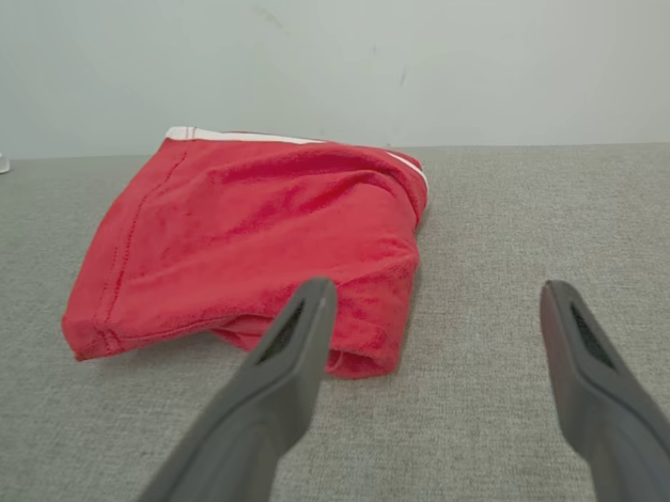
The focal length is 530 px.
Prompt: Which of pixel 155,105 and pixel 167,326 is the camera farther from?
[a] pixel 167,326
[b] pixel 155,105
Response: [b] pixel 155,105

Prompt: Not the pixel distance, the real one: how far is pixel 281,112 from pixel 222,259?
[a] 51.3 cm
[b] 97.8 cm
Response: [a] 51.3 cm

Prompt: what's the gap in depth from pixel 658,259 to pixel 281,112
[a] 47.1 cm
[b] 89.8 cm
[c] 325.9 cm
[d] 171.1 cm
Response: [a] 47.1 cm

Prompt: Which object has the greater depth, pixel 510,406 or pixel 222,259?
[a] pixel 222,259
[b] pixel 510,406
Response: [a] pixel 222,259

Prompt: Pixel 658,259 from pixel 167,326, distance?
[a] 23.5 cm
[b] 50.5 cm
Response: [a] 23.5 cm

